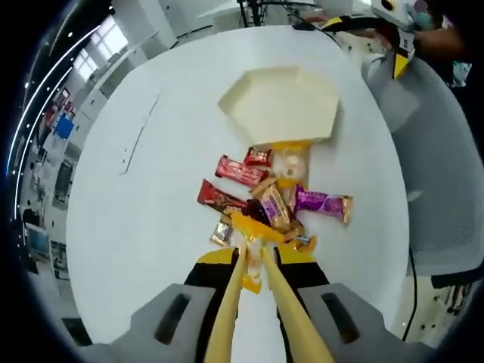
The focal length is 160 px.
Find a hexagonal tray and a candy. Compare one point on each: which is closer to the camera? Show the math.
Hexagonal tray: pixel (277, 103), depth ≈ 27.2 cm
Candy: pixel (247, 175), depth ≈ 22.3 cm
Compare the depths: 22.3 < 27.2
Closer to the camera: candy
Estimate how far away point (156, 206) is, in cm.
24.9
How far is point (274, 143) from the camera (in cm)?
21.2
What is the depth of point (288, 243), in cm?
18.4
